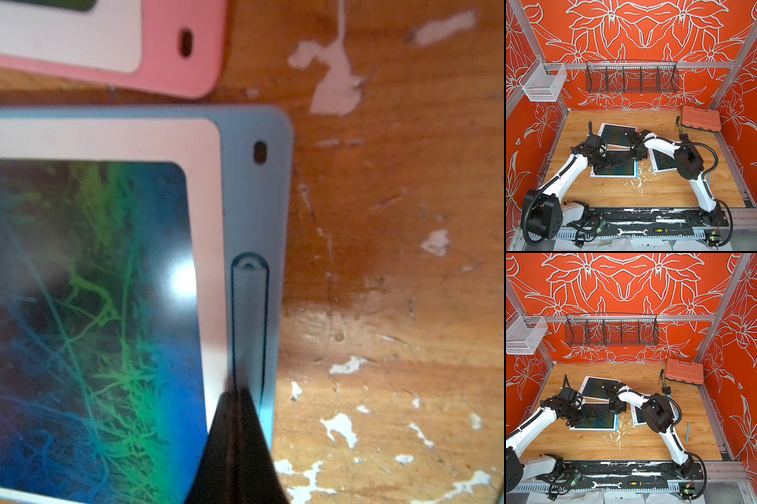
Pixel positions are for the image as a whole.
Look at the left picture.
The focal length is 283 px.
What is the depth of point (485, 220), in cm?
6.8
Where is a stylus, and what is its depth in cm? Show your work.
Location: (249, 322)
Endpoints: (232, 332), (266, 332)
Span in the image = 266 - 232 = 34 px
Actual span ≈ 1.0 cm
Distance from the camera = focal length · actual span / span in the image = 283 · 1.0 / 34 = 8.3 cm
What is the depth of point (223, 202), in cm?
7.0
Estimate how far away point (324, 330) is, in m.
0.087
